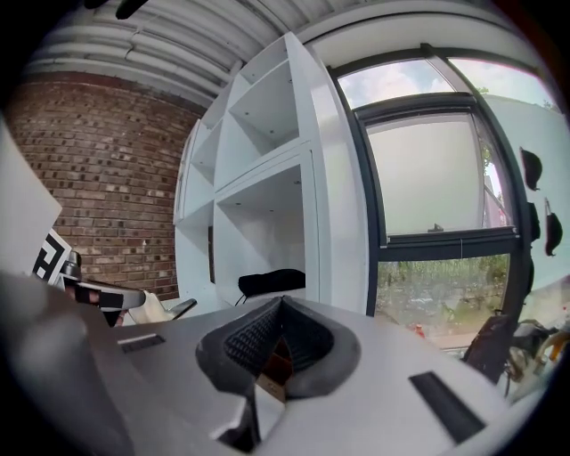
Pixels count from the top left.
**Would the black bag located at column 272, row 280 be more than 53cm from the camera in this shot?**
no

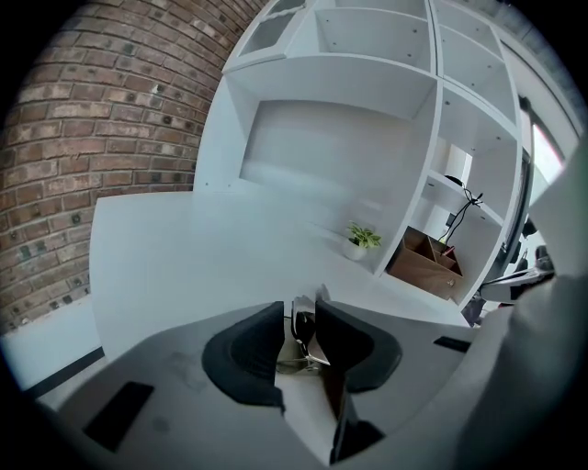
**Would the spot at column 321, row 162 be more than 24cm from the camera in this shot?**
yes

